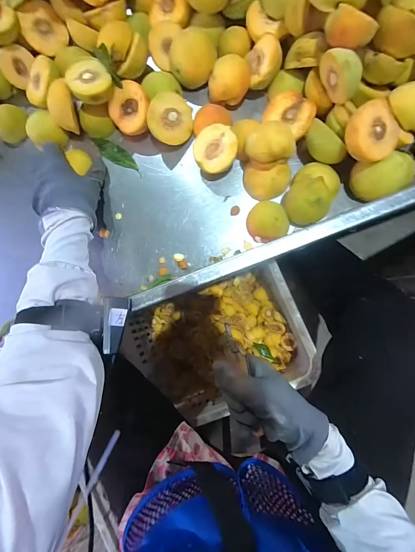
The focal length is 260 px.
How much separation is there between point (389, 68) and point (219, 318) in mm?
490

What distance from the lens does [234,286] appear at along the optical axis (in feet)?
2.093

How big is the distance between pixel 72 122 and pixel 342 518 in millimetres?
598

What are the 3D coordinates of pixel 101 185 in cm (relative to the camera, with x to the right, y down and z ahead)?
(-16.6, -14.2, 40.6)

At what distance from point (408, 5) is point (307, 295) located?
1.881 ft

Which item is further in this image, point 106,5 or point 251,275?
point 251,275

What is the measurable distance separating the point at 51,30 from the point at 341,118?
475mm

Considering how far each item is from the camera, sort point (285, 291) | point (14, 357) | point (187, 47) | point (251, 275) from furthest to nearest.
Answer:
point (251, 275)
point (285, 291)
point (187, 47)
point (14, 357)

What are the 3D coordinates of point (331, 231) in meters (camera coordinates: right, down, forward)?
(0.155, -0.056, 0.324)

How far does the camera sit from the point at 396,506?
10.03 inches

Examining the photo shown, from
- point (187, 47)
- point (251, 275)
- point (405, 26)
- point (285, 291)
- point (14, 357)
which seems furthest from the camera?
point (251, 275)

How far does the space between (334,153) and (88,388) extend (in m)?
0.391

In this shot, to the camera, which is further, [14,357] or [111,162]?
[111,162]

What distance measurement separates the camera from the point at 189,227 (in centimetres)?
39.9

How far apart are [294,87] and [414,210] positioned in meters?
0.561

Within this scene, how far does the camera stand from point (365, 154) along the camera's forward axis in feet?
1.012

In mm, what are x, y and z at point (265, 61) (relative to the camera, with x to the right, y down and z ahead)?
(80, -295, 357)

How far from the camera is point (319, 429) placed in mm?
282

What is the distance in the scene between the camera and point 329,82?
0.330 m

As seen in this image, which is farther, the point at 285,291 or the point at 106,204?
the point at 285,291

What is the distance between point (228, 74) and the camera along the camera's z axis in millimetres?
357

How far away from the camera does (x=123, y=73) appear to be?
40.1 centimetres

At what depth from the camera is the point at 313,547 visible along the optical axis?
0.298 metres
